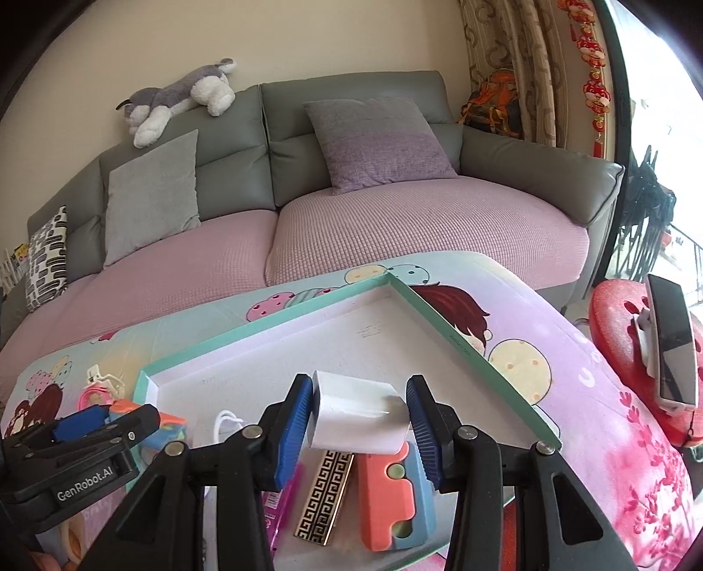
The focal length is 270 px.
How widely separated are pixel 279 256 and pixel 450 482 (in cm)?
47.5

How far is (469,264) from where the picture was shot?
0.34 meters

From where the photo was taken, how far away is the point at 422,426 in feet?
0.29

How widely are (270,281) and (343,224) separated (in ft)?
0.57

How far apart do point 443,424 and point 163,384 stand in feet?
0.92

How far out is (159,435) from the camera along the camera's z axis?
0.15 m

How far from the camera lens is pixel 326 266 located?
431 mm

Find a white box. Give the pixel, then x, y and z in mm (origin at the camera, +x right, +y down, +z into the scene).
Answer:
(355, 418), at (0, 42, 99)

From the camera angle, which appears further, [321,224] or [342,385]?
[321,224]

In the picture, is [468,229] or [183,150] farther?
[183,150]

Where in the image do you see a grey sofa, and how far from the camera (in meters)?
(359, 84), 0.763 meters

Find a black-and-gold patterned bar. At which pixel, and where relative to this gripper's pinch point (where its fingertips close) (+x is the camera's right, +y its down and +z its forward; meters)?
(327, 496), offset (-0.018, 0.073, 0.002)

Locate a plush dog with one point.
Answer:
(176, 99)

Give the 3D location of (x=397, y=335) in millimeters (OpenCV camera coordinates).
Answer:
(39, 23, 250)

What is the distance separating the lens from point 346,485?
0.14 meters

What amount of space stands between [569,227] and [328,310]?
2.115ft

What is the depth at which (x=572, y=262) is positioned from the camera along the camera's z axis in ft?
1.71

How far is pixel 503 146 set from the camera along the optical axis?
0.73m

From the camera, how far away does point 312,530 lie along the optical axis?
0.12 metres

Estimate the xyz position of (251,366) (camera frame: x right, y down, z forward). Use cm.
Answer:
(-10.0, 5.4, 24.0)

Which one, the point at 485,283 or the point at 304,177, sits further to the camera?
the point at 304,177
